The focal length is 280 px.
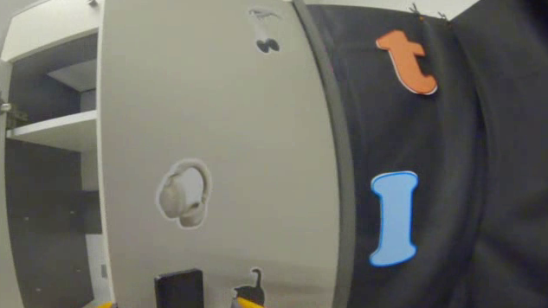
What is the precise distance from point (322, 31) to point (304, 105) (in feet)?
2.535

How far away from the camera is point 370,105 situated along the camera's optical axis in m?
0.801

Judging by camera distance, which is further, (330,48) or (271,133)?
(330,48)

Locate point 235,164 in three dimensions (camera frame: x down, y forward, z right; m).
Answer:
(0.009, 0.208, -0.029)

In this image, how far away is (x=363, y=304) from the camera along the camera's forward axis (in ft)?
2.204

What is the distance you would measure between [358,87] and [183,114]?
0.747m

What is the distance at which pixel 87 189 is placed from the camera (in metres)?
0.505

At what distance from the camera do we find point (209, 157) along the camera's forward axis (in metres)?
0.193

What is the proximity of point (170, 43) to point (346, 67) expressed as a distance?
0.764m

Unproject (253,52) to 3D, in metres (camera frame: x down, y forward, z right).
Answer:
(-0.106, 0.246, -0.012)

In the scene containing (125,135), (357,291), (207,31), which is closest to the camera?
(125,135)

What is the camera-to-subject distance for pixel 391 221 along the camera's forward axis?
0.712 m

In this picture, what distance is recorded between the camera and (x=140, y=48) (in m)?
0.166

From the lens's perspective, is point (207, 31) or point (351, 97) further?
point (351, 97)

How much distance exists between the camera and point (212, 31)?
0.710 ft

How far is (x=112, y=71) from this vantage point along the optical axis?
0.148 metres

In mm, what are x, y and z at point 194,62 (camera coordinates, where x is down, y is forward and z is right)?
(-80, 197, -55)

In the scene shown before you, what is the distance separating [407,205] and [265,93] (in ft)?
2.106

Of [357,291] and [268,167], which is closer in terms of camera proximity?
[268,167]

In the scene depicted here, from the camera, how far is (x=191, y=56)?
0.196 metres

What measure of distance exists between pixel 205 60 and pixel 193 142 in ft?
0.256

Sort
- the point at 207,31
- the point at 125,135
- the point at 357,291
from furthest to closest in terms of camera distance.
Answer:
the point at 357,291 > the point at 207,31 > the point at 125,135

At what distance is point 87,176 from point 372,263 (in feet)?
2.546
